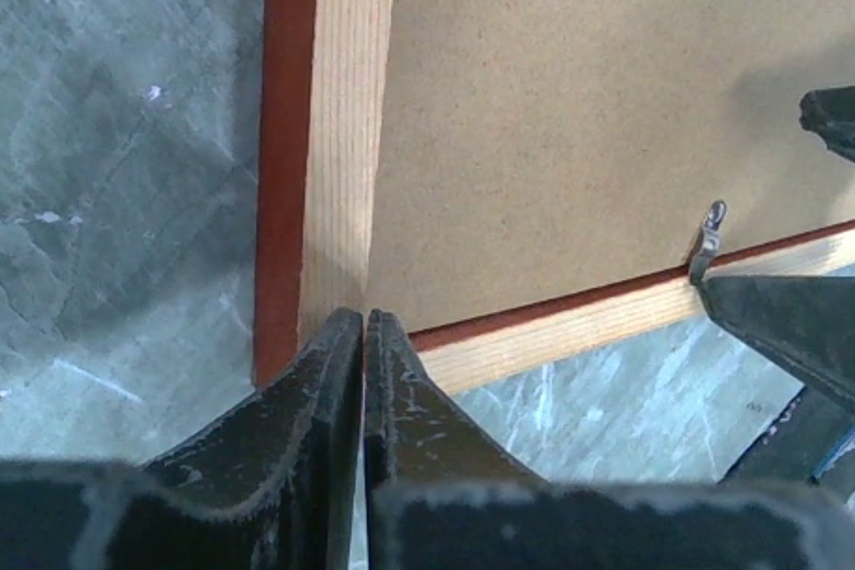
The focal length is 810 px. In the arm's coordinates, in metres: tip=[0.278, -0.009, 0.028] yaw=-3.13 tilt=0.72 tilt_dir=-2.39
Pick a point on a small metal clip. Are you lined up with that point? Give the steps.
Small metal clip: pixel (710, 240)
Where the gripper would land, going straight down: (310, 273)
Gap right in the image ≈ 0.115 m
Gap up in the image ≈ -0.017 m, after correcting for the viewing angle (in raw pixels, the point is above the landing spot)
Image right, in the arm's axes = (cos(yaw), sin(yaw)) = (cos(-3.13), sin(-3.13)) = (-1.000, -0.012)
Image up, in the arm's axes = (-sin(yaw), cos(yaw)) = (0.012, -1.000)
Move = gap right × image right + gap up × image up = 0.115 × (-1.000, -0.012) + (-0.017) × (0.012, -1.000) = (-0.115, 0.016) m
Target = tip + move = (0.278, -0.009) + (-0.115, 0.016) = (0.163, 0.007) m
Distance to move = √((-0.115)² + 0.016²) = 0.116 m
Lined up (within 0.02 m)? 0.116 ≥ 0.02, so no
